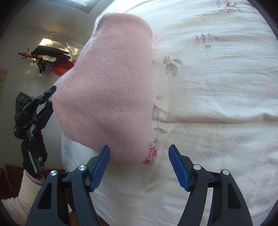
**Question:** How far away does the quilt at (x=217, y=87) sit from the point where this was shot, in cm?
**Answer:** 14.1 cm.

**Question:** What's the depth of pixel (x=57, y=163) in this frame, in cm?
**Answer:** It's 155.2 cm away.

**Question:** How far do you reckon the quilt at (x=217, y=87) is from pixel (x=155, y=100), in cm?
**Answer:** Around 12.3 cm.

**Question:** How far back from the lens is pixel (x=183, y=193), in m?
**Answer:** Around 0.157 m.

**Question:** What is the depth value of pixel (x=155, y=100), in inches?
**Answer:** 8.2 in, roughly.

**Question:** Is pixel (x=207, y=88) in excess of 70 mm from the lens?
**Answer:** yes

